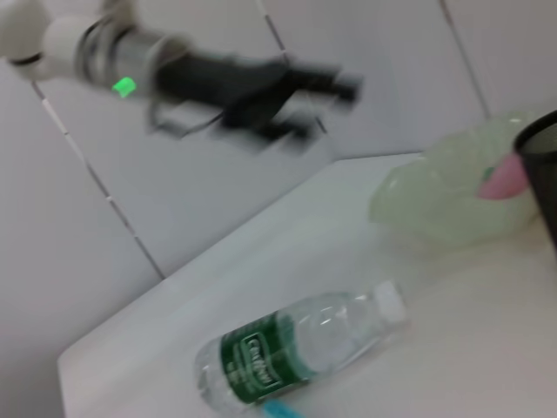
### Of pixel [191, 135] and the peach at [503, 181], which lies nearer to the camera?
the peach at [503, 181]

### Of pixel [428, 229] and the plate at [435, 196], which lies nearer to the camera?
pixel [428, 229]

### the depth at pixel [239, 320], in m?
0.608 metres

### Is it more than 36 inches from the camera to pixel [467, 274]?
no

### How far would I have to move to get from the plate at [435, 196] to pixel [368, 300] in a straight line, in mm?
209 millimetres

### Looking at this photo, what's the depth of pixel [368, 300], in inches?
16.8 inches

